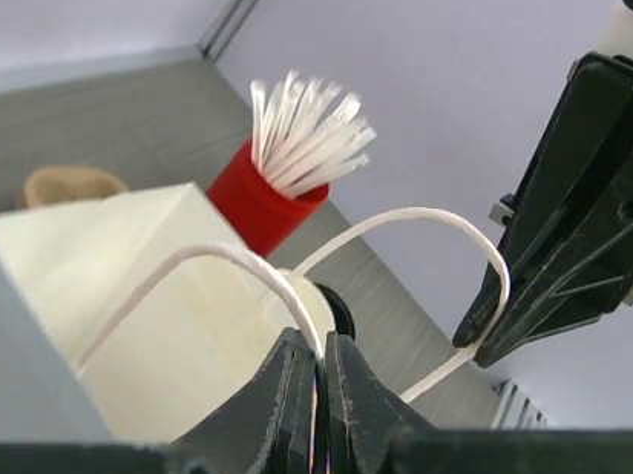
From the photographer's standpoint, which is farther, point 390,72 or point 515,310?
point 390,72

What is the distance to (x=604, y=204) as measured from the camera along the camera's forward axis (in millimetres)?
227

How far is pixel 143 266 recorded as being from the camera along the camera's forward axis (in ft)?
1.003

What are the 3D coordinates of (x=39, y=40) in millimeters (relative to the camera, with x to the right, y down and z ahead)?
(-320, -226, 708)

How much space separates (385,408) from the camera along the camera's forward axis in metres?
0.091

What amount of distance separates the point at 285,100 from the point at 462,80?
0.309 m

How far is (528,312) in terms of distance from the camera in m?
0.228

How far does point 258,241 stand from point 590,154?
0.465 meters

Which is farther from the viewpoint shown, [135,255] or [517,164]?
[517,164]

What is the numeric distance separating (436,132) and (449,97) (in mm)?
53

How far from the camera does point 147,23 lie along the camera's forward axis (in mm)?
844

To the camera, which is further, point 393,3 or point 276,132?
point 393,3

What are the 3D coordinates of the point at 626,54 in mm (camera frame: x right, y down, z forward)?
(118, -69, 228)

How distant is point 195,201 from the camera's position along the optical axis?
299 mm

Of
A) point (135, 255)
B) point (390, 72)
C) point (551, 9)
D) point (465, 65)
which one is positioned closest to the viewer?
point (135, 255)

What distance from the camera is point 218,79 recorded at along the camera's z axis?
0.953m

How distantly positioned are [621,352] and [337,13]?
2.115ft

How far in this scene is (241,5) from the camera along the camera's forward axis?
93.8cm

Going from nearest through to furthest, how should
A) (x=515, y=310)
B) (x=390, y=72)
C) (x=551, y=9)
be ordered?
(x=515, y=310), (x=551, y=9), (x=390, y=72)

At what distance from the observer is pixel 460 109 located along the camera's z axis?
0.844 m

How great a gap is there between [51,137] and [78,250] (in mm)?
454

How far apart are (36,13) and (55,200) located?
0.784 feet

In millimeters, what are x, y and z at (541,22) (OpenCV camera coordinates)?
(283, -269, 759)
